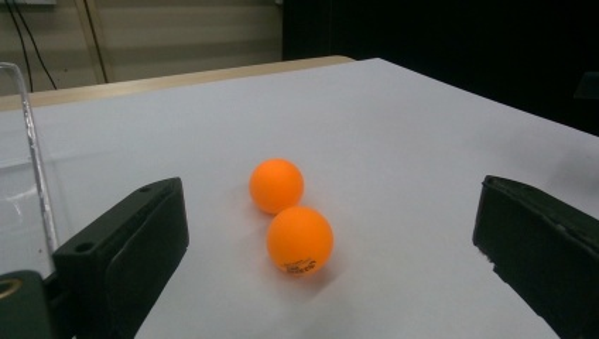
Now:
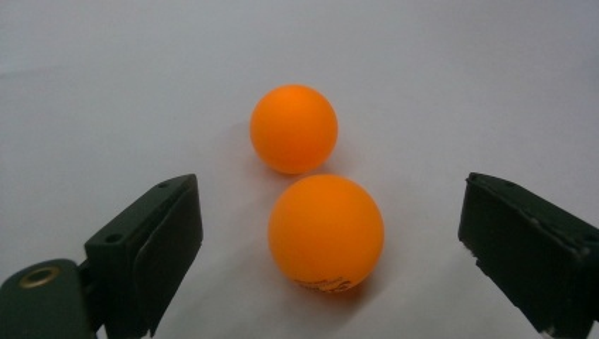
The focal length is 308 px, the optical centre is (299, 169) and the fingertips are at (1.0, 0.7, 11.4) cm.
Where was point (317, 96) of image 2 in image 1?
[290, 164]
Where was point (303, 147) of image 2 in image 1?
[283, 194]
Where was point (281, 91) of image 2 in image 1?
[267, 162]
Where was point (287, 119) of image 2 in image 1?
[272, 177]
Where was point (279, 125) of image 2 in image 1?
[267, 181]
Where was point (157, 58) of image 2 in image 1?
[175, 144]
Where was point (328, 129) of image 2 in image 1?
[298, 182]
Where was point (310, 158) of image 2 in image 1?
[287, 201]
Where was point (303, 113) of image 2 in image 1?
[280, 174]
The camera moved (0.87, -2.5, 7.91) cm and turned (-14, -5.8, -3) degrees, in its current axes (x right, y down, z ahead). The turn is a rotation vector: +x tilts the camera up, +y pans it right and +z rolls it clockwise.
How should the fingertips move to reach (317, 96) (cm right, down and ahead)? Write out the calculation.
In image 1: (290, 164)
Lens distortion: small
With the camera's turn undone = (290, 164) rotated by (14, 5.8, 3) degrees = (324, 87)
Parallax in y = 87 - 96 = -9 px, too small to triangulate
Depth ≈ 13.2 cm
Right of the camera = (x - centre x) × depth / focal length = (317 - 299) × 13.2 / 308 = 0.8 cm
Down from the camera = (y - centre y) × depth / focal length = (96 - 169) × 13.2 / 308 = -3.1 cm
From the fingertips = (right, down, depth) - fingertips = (0.8, -3.1, 13.2) - (1.0, 0.7, 11.4) = (-0.2, -3.8, 1.8) cm
Between the fingers? no
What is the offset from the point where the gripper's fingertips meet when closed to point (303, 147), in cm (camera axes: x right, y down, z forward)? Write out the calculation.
In image 1: (283, 194)
Lens distortion: small
With the camera's turn undone = (283, 194) rotated by (14, 5.8, 3) degrees = (315, 118)
Parallax in y = 118 - 147 = -29 px
Pixels from centre = 118 - 169 = -51 px
Depth = (focal length × move down - pixels from centre × move ahead) / parallax = (308 × (-2.5) - (-51) × 7.91) / (-29) = (-770 - (-403.41)) / (-29) = -366.59 / (-29) = 12.6 cm
Right of the camera = (x - centre x) × depth / focal length = (303 - 299) × 12.6 / 308 = 0.2 cm
Down from the camera = (y - centre y) × depth / focal length = (147 - 169) × 12.6 / 308 = -0.9 cm
From the fingertips = (right, down, depth) - fingertips = (0.2, -0.9, 12.6) - (1.0, 0.7, 11.4) = (-0.8, -1.6, 1.2) cm
Between the fingers? no
